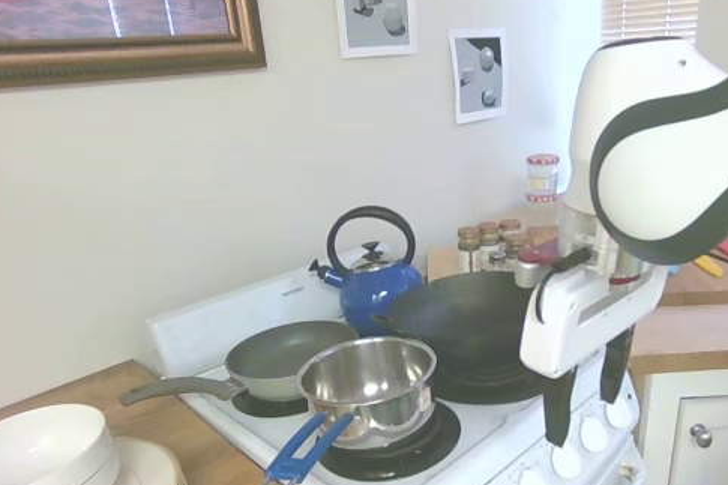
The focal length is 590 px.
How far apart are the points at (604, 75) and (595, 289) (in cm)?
16.7
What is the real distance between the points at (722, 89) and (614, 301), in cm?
23.8
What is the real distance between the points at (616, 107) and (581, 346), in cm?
19.6
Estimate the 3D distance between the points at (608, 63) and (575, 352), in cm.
23.0
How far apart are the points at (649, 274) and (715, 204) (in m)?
0.246
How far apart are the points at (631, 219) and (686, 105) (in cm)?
7.0
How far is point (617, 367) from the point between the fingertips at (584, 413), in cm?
5.8
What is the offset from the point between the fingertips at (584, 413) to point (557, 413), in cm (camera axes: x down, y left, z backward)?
-0.9, 3.7, 4.4
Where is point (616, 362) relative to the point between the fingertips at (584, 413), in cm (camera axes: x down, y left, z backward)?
-5.2, -3.3, -0.2
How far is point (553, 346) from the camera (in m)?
0.475
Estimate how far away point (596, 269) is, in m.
0.497
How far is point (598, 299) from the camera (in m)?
0.508
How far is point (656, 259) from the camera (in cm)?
38.0
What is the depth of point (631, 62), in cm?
42.9
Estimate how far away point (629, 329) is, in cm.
58.7
